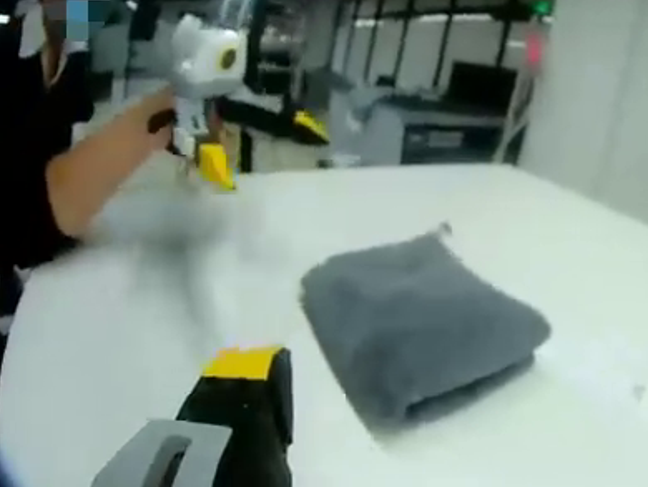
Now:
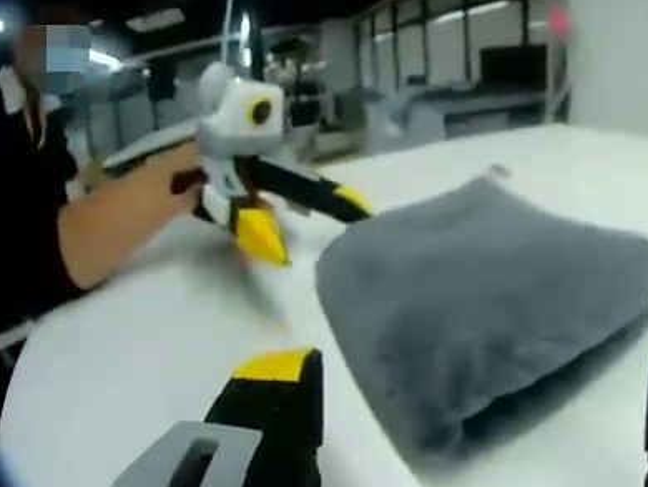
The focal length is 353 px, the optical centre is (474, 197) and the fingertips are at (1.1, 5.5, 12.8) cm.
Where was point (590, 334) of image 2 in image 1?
[485, 368]
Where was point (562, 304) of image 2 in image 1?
[472, 346]
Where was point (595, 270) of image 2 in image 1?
[498, 327]
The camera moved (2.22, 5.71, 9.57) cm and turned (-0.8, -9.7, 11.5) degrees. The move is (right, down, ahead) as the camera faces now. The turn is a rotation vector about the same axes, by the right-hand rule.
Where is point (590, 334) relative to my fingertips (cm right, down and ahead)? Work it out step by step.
Match in image 1: (485, 368)
Lens distortion: too large to triangulate
Depth by eye ≈ 14.4 cm
Right of the camera ≈ 5.2 cm
Down from the camera ≈ 6.2 cm
From the fingertips = (right, down, depth) - fingertips = (5.2, 6.2, 14.4) - (1.1, 5.5, 12.8) = (4.1, 0.7, 1.6) cm
Between the fingers? no
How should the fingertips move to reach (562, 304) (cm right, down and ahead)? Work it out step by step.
Match in image 1: (472, 346)
Lens distortion: too large to triangulate
Depth by eye ≈ 15.7 cm
Right of the camera ≈ 4.1 cm
Down from the camera ≈ 5.0 cm
From the fingertips = (right, down, depth) - fingertips = (4.1, 5.0, 15.7) - (1.1, 5.5, 12.8) = (3.0, -0.5, 2.9) cm
Between the fingers? no
